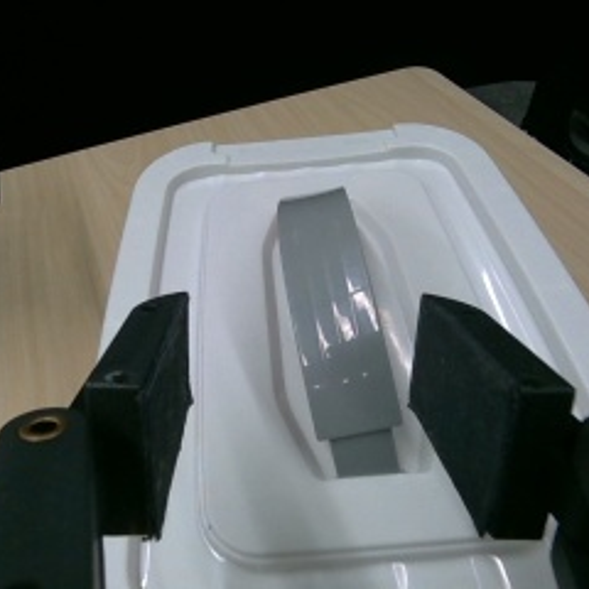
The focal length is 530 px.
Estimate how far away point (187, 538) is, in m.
0.145
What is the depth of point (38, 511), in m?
0.052
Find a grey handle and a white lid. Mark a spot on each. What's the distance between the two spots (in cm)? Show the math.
Grey handle: at (332, 327), depth ≈ 15.7 cm
White lid: at (202, 258), depth ≈ 21.8 cm
Offset in the image plane ≈ 5.0 cm
Depth offset = 21.8 − 15.7 = 6.1 cm
Straight-line distance = √(offset in the image plane² + depth offset²) = √(5.0² + 6.1²) = 7.9 cm
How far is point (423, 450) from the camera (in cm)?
15.5
